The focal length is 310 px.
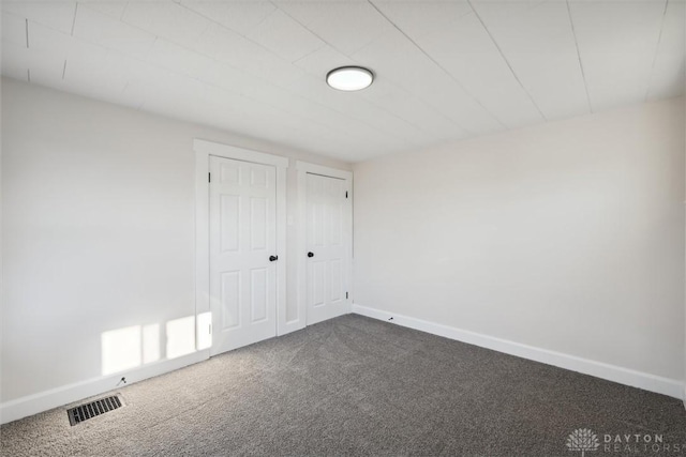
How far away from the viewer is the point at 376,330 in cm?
394

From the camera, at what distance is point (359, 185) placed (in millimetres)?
4672

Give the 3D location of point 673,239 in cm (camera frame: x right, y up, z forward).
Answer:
(260, -8, 241)

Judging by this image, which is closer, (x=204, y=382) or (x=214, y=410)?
(x=214, y=410)

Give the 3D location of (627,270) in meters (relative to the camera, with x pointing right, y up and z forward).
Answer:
(2.40, -0.35, 2.59)

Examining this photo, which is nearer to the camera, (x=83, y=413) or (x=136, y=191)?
(x=83, y=413)

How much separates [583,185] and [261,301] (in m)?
3.47

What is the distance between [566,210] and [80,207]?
164 inches

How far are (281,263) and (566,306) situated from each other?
3007 mm

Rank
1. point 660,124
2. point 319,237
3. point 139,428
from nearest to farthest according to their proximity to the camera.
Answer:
point 139,428 < point 660,124 < point 319,237

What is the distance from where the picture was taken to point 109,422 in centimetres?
209

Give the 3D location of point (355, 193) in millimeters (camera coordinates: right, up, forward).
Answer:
(191, 547, 4738)

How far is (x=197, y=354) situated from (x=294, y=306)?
4.10ft

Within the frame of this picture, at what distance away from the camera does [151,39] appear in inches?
66.0

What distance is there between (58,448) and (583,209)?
4.28 metres

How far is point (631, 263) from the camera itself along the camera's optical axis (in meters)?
2.57

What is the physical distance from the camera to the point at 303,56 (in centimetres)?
184

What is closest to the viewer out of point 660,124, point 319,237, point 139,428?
point 139,428

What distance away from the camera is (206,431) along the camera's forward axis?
6.54ft

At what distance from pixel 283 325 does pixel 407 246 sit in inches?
74.6

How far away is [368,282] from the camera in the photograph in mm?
4578

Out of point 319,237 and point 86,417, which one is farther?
point 319,237

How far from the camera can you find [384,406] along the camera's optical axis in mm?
2275
